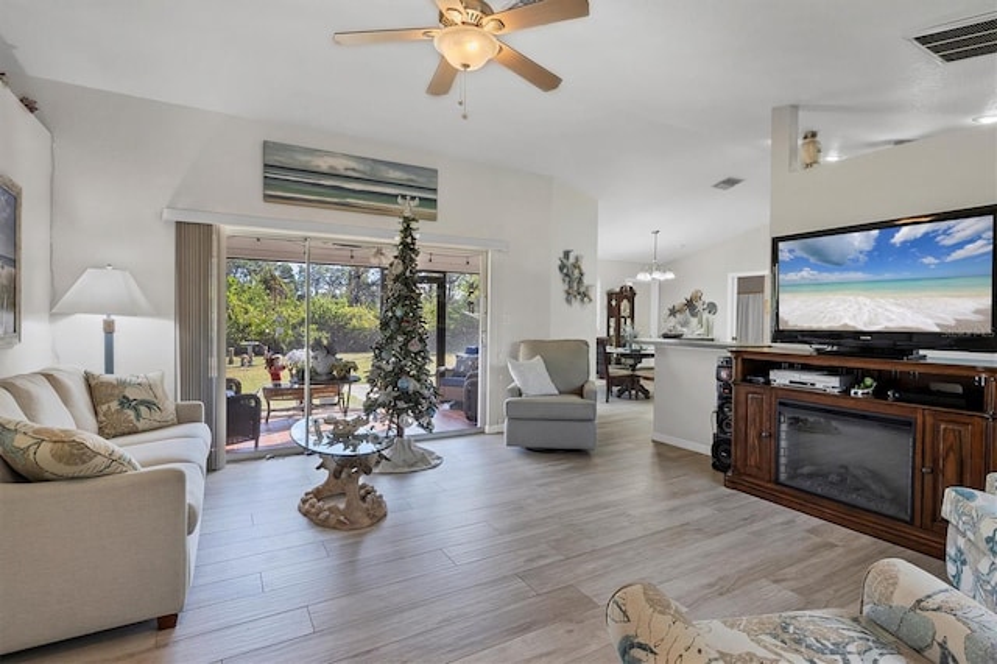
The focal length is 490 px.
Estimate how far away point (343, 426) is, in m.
3.096
